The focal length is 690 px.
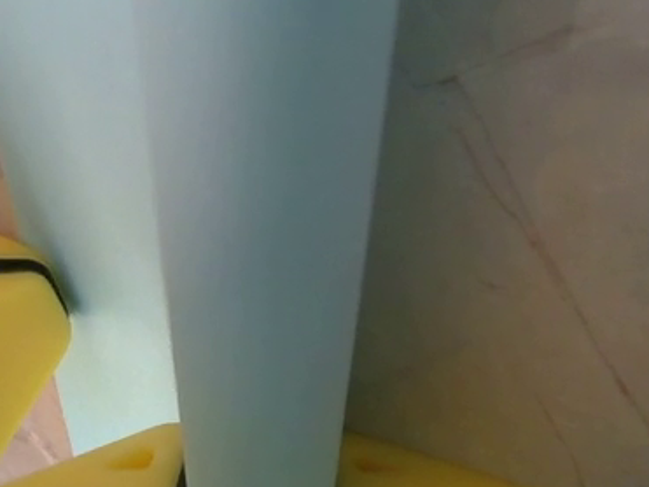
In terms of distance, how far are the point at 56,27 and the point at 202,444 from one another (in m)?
0.06

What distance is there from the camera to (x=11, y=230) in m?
0.13

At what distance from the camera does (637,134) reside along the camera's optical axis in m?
0.05

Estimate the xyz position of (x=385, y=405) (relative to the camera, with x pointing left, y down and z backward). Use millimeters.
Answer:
(-7, 19, -82)

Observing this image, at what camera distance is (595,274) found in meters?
0.06

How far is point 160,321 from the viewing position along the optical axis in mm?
106

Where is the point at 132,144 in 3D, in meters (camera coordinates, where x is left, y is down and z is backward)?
(0.026, -0.013, -0.089)

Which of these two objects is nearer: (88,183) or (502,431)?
(502,431)

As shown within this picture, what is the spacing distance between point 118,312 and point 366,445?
0.05 metres

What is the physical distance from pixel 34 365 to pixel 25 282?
0.56 inches

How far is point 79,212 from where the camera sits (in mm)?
106

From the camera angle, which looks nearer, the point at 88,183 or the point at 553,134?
the point at 553,134

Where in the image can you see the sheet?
[256,125]

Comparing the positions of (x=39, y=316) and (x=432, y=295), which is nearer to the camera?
(x=432, y=295)

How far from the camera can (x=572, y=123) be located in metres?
0.05

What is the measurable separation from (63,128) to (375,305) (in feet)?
0.18

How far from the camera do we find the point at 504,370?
0.07 meters

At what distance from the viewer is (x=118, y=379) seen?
12.8 cm
